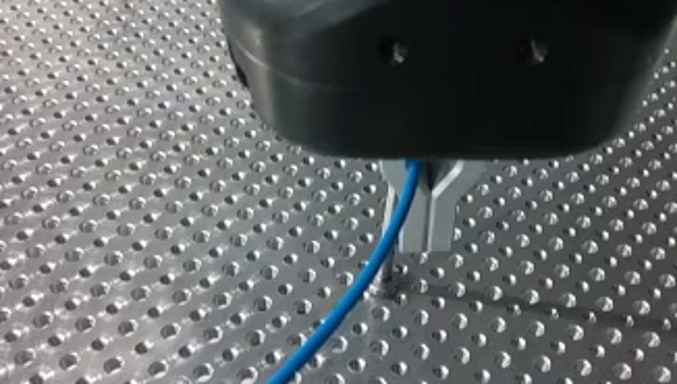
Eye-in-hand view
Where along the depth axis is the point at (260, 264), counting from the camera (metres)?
around 0.339 metres

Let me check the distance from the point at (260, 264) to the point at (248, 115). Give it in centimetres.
around 12.9 centimetres

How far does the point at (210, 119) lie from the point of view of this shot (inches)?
around 16.7 inches

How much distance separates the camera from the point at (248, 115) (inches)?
around 16.9 inches

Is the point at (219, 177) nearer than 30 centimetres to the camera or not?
no

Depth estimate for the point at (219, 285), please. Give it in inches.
around 12.9 inches

